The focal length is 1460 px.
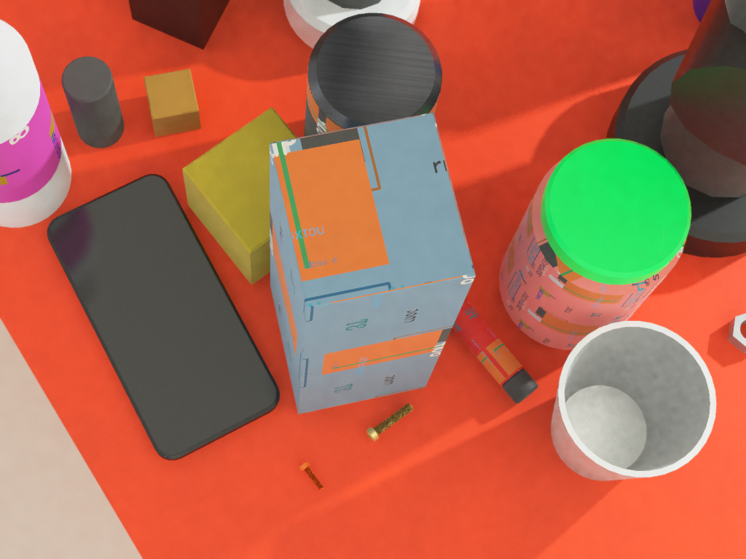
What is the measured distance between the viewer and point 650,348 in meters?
0.742

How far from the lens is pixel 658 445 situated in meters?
0.766

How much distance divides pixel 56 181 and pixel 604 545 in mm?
350

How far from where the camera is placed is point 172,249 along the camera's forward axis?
798mm

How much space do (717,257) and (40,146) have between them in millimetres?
374

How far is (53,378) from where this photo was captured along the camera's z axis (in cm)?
78.2

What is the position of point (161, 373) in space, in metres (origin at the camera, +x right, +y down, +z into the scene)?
(-0.112, 0.050, 0.778)

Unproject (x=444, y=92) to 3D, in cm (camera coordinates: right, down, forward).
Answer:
(4.1, -10.8, 84.5)

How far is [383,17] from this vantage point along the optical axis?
72.1cm

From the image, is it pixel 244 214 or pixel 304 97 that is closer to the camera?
pixel 244 214

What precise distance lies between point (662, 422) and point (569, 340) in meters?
0.065

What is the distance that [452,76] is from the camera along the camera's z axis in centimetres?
84.8

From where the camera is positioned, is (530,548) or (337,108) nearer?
(337,108)

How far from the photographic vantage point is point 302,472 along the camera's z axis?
0.776 meters

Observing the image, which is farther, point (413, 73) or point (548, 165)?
point (548, 165)

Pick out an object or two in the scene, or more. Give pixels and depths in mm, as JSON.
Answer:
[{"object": "bolt", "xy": [388, 422], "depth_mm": 780}, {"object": "box", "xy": [364, 259], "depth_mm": 593}]

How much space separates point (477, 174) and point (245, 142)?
0.143 meters

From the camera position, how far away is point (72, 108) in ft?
2.549
